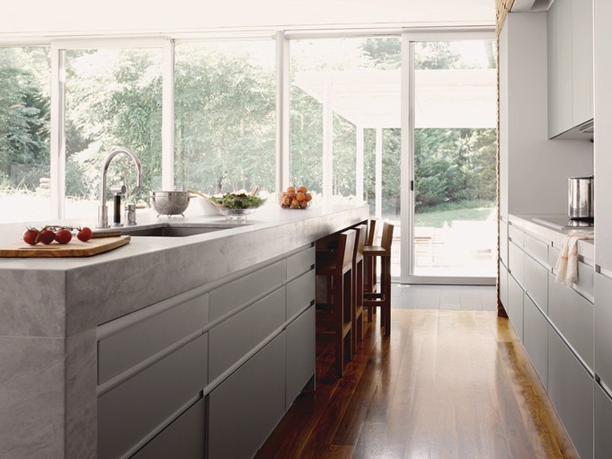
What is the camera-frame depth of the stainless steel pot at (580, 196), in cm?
321.7
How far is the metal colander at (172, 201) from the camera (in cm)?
287.9
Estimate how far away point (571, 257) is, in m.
2.275
